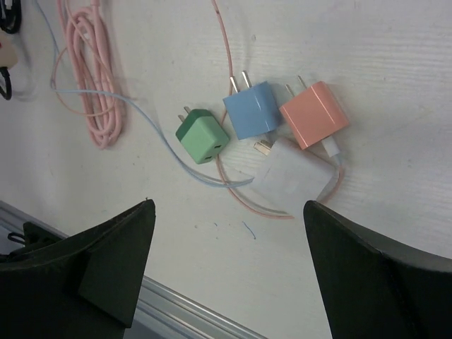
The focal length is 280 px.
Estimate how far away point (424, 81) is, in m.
0.204
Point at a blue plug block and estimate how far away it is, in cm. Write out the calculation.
Position in the image: (253, 111)
Opposite edges: (245, 90), (262, 134)
Apparent size = sqrt((262 - 245)**2 + (134 - 90)**2) = 47 px
Actual size ~ 4.1 cm
Depth = focal length * actual size / apparent size = 280 * 4.1 / 47 = 24.4 cm
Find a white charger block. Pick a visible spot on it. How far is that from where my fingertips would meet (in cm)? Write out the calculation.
Where the fingertips would meet: pixel (229, 207), depth ~ 14.9 cm
White charger block: pixel (292, 176), depth ~ 24.1 cm
Ahead = object depth - fingertip depth = 24.1 - 14.9 = 9.2 cm
Right of the fingertips ~ 5.4 cm
Down from the fingertips ~ -1.5 cm
Distance = sqrt(ahead**2 + right**2 + down**2) = sqrt(9.2**2 + 5.4**2 + (-1.5)**2) = 10.8 cm
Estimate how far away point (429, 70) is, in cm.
20.1
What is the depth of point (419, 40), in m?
0.200
